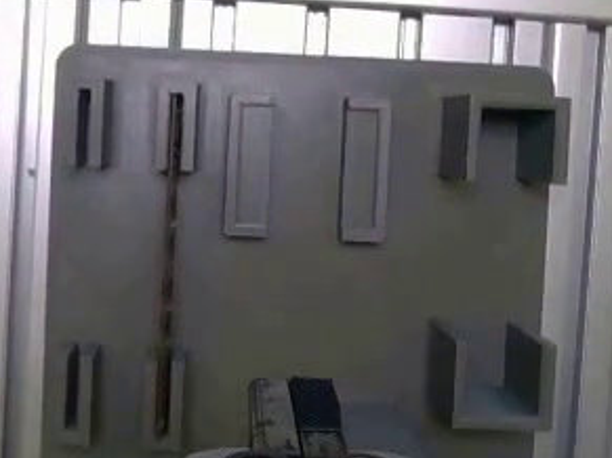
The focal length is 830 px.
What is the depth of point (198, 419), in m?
0.35
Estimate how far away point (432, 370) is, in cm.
34.1
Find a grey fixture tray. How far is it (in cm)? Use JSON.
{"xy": [360, 196], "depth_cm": 33.9}
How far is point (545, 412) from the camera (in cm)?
31.1
